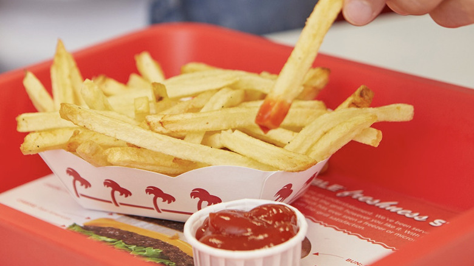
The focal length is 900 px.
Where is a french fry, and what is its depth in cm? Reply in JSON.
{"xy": [154, 139], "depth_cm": 40.7}
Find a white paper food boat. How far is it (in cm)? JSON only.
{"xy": [171, 189], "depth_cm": 43.2}
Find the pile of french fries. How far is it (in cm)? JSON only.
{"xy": [190, 119], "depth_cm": 41.3}
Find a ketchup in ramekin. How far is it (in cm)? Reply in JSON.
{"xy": [248, 228], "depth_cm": 36.5}
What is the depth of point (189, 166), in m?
0.42
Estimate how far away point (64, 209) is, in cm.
47.4
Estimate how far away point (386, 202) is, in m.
0.47
